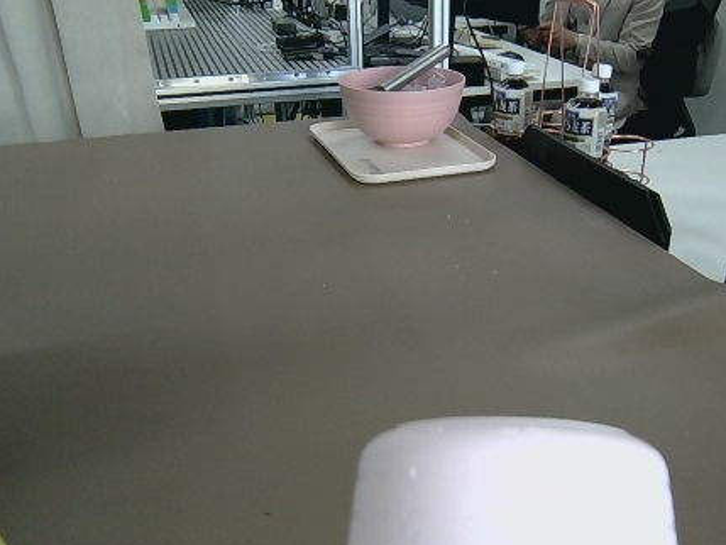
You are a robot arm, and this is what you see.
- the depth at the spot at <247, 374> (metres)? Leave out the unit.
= 0.65
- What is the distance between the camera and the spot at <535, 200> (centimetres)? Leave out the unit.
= 100
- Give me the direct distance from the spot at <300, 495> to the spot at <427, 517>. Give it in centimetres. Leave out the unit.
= 41
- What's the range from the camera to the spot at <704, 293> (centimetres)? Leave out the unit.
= 73
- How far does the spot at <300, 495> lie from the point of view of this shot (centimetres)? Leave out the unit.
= 51
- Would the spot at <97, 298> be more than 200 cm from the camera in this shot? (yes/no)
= no
